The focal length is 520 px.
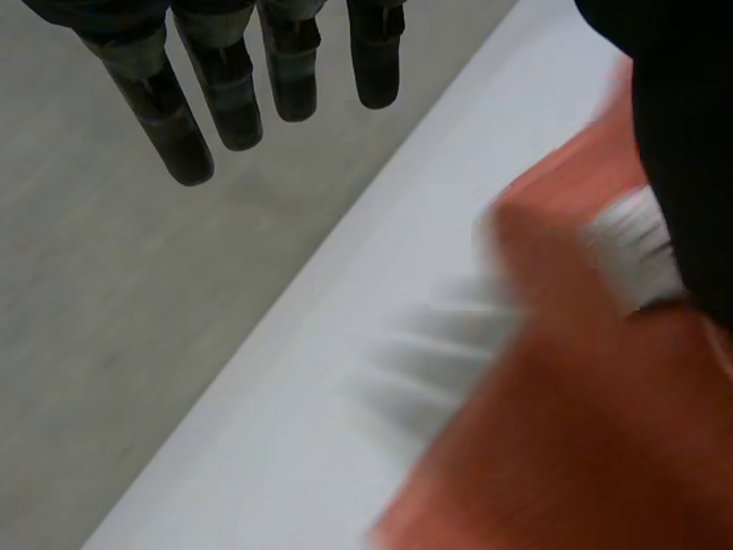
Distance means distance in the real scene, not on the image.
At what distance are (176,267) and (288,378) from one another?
0.841ft

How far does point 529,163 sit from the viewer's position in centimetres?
29.9

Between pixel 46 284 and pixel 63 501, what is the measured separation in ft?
0.729

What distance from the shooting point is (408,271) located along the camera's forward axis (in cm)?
33.5

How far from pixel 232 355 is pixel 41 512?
239mm

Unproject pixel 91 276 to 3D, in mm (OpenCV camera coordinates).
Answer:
(-281, 2, 538)

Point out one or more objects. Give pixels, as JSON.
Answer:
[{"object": "small white tag", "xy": [634, 246]}]

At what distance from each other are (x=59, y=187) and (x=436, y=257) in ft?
1.356

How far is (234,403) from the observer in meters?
0.447

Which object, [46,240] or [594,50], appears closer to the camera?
[594,50]

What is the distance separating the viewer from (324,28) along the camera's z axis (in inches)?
24.80

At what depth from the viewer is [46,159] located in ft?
1.717

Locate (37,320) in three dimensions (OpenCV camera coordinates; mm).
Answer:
(-325, 45, 520)

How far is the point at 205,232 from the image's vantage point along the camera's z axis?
580 millimetres

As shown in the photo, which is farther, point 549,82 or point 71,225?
point 71,225

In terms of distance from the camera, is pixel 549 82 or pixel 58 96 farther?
pixel 58 96

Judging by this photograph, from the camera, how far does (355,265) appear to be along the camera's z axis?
439 mm

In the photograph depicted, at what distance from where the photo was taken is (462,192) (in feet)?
1.171
